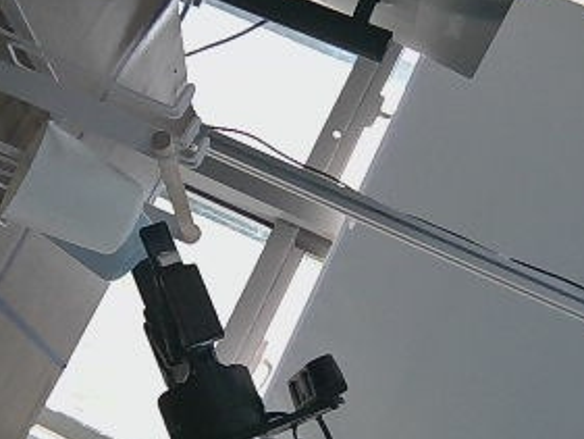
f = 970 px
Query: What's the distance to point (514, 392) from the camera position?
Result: About 2.57 m
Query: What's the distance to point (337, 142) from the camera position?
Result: About 2.96 m
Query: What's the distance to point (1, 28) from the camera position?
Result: About 0.72 m
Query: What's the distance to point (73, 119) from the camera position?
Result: About 0.66 m
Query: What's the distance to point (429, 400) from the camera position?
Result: About 2.56 m
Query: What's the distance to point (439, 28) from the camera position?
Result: About 1.23 m
